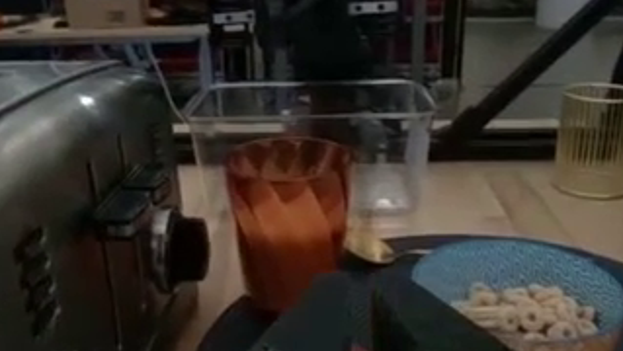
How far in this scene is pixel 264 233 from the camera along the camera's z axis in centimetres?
40.2

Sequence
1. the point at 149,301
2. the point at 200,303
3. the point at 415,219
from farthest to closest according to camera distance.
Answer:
1. the point at 415,219
2. the point at 200,303
3. the point at 149,301

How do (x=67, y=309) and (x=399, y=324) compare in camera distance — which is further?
(x=67, y=309)

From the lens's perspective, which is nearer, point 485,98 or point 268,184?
point 268,184

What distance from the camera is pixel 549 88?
785 millimetres

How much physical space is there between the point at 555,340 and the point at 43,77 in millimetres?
291

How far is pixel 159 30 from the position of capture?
2.809m

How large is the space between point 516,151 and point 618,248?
0.828 feet

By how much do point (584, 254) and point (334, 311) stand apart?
494 mm

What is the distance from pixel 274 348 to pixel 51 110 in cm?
23.3

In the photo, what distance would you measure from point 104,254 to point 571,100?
20.72 inches

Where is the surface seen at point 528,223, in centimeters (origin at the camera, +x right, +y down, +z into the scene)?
(20.3, 4.5, 58.9)

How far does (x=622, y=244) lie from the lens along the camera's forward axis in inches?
21.48

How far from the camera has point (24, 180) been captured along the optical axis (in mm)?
233

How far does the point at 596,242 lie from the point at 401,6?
0.271 metres

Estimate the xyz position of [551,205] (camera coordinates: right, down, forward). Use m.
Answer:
(0.240, 0.031, 0.630)

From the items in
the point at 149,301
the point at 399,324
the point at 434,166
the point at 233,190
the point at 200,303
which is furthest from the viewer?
the point at 434,166

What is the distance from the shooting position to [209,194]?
632mm

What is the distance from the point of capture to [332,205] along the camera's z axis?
40.5cm

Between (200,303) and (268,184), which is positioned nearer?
(268,184)

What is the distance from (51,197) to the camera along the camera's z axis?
249 millimetres

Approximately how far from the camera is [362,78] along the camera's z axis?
2.240 feet

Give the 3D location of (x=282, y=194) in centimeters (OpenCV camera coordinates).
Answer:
(-1.8, 1.2, 39.1)
